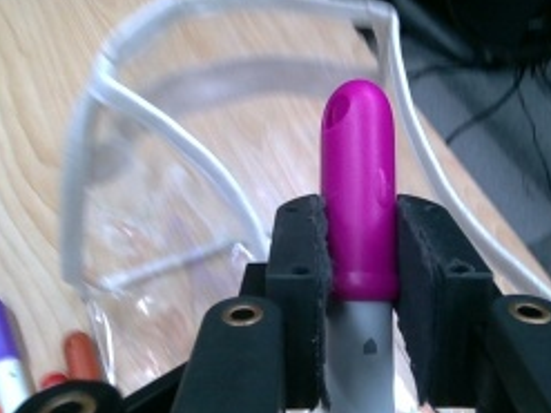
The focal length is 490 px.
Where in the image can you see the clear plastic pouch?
(85, 135)

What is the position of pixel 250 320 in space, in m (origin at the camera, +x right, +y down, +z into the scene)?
(-0.003, 0.016, 0.068)

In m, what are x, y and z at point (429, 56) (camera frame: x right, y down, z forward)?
(0.538, -0.522, 1.644)

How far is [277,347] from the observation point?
6.2 centimetres

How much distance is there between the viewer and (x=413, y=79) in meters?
1.567

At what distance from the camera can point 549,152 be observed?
4.856ft

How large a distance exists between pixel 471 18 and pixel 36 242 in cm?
155.7

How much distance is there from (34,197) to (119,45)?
22.4 cm

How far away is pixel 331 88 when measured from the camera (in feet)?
0.889

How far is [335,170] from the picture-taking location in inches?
4.27

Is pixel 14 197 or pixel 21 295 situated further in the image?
pixel 14 197

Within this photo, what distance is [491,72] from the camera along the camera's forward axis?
5.427ft

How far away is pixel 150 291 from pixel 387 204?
10.82 inches

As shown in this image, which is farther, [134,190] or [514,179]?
[514,179]

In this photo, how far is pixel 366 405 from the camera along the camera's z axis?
8.9 cm

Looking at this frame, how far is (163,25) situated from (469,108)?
4.929 feet

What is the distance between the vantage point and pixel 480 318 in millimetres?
71

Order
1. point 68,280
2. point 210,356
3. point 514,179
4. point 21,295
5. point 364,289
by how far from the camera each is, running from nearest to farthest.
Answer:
point 210,356 < point 364,289 < point 68,280 < point 21,295 < point 514,179

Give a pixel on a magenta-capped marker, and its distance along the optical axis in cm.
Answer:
(358, 202), 10.1 cm
